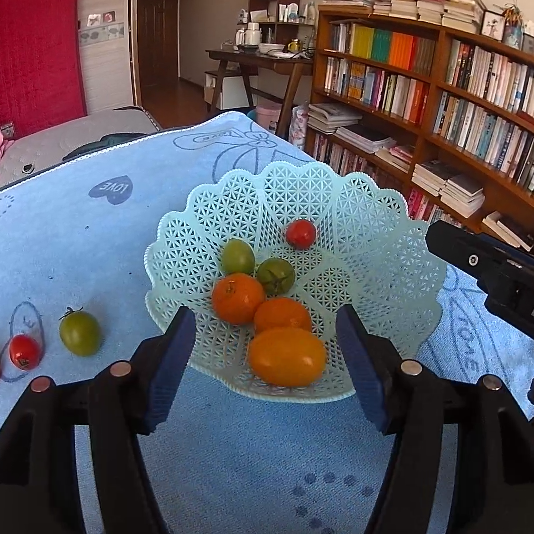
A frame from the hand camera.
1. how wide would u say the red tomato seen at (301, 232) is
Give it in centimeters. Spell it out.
Three centimetres.
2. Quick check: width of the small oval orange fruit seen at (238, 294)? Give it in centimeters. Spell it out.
Three centimetres.
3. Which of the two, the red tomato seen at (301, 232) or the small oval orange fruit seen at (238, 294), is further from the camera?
The red tomato.
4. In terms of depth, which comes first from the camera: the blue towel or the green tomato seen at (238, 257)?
The blue towel.
